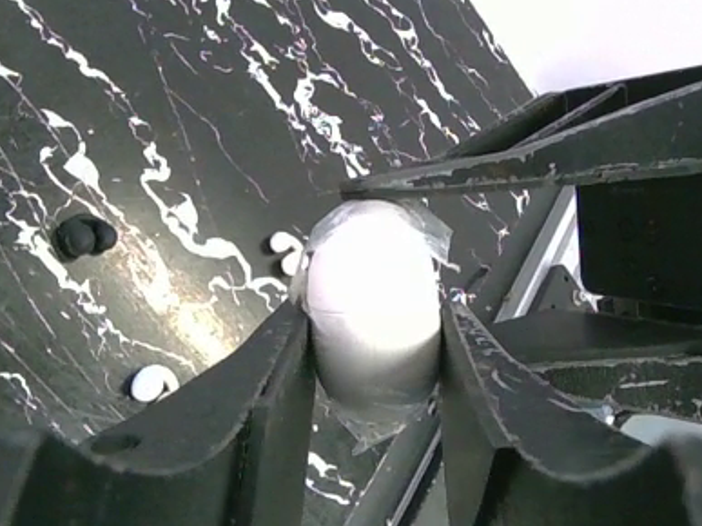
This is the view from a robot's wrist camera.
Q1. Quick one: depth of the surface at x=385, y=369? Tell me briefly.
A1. 5.0 in, roughly.

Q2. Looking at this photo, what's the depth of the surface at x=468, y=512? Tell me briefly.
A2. Roughly 3.4 in.

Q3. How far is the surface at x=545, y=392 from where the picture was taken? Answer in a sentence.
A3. That's 3.7 in.

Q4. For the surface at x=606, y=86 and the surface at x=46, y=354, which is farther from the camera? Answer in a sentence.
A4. The surface at x=46, y=354 is the farther one.

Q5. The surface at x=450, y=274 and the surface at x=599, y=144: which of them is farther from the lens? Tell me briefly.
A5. The surface at x=450, y=274, I'd say.

